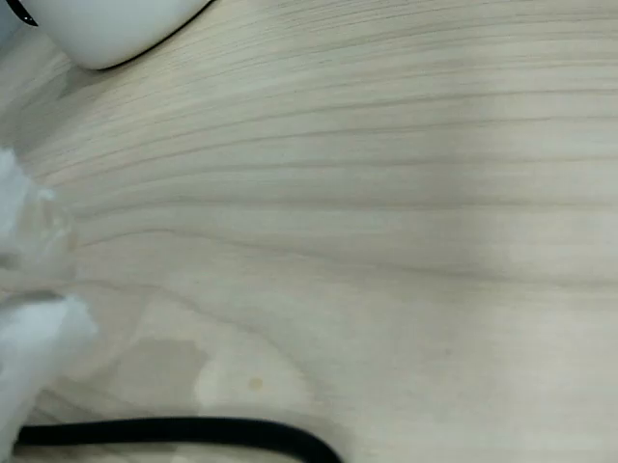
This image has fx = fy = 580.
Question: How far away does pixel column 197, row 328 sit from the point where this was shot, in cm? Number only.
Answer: 9.9

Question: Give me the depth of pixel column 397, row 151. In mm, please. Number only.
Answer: 104

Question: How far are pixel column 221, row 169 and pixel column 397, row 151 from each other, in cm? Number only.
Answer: 4.1

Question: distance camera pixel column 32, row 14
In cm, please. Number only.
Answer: 17.3

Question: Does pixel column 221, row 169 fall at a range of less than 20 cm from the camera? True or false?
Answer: true

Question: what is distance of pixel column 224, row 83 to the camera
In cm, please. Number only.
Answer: 14.9

